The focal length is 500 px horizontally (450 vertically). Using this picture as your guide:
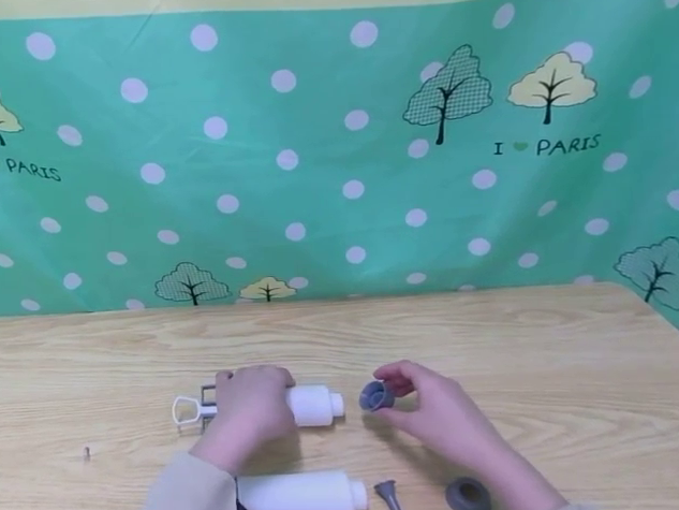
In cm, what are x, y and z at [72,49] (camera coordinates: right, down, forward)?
(-24.8, -21.5, 41.6)

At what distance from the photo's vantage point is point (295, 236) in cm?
62.8

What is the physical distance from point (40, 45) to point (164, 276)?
34.6 centimetres

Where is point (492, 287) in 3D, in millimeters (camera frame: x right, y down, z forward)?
(207, 48, 781)

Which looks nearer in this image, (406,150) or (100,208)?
(100,208)

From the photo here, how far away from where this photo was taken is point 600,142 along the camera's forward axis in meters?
0.64

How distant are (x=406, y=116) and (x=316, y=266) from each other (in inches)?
9.16

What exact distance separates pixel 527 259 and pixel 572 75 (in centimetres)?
27.1

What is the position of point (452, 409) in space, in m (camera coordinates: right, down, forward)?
(0.090, 0.142, 0.469)

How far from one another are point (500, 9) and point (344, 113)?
185mm

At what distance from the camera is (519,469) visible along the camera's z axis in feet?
1.45

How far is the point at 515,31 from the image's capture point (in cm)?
56.0

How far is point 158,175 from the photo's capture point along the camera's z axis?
0.52m

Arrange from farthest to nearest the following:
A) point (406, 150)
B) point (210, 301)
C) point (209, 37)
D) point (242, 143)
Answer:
point (210, 301) > point (406, 150) > point (242, 143) > point (209, 37)

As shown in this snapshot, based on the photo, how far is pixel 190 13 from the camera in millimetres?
443

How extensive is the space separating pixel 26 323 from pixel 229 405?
38.1 centimetres

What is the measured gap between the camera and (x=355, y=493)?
467mm

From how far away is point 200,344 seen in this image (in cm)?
63.4

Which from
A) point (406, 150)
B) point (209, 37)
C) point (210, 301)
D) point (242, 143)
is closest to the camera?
point (209, 37)

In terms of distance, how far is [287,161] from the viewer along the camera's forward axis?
574 millimetres

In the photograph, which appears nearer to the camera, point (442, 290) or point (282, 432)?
point (282, 432)

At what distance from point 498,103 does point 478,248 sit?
203 millimetres

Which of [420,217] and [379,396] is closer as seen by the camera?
[379,396]
